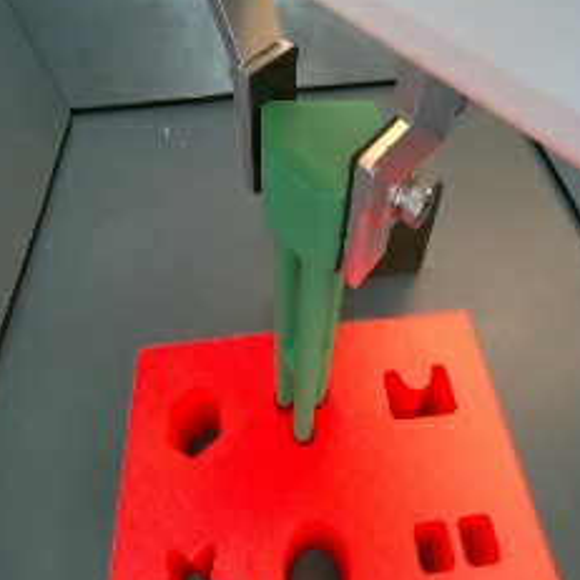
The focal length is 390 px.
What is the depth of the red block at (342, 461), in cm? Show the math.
Actual span ≈ 22.7 cm
Edge pixels: (126, 461), (515, 461)
Apparent span = 515 - 126 = 389 px
Distance = focal length * actual span / apparent span = 390 * 22.7 / 389 = 22.8 cm
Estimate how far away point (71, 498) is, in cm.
26.9
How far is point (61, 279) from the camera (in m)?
0.360
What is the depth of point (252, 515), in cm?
21.4
